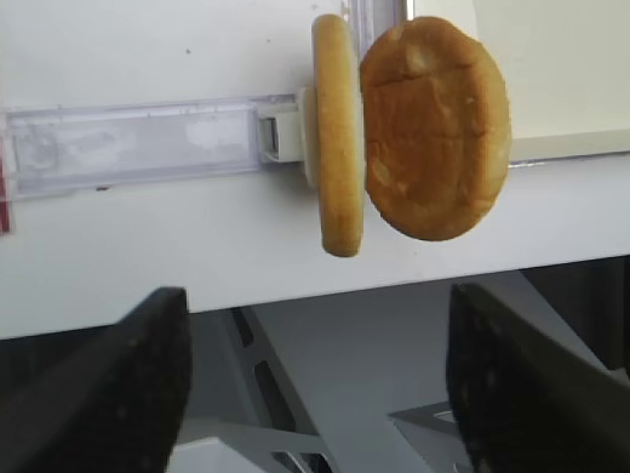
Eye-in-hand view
1. Could you figure out which of the point at x=84, y=136 and the point at x=354, y=463 is farther away?
point at x=354, y=463
2. The point at x=551, y=397: more than 10 centimetres from the lens or not? (Y/N)
N
3. How far from the camera would you say the point at x=549, y=262 is in centimetres? Leave out the unit.
33.3
4. What's the depth to the point at x=32, y=127 in centimetres? Leave out the unit.
25.4
5. Find the depth of the point at x=549, y=203. Answer in centimetres. Leave out the unit.
32.5
6. How far into the scene is the point at x=132, y=347, counting from the camera in centimetres? Leave out the unit.
9.2
7. Distance between the point at x=551, y=397 and the point at x=354, y=463 please
Answer in centimetres. Leave out the unit.
46.1
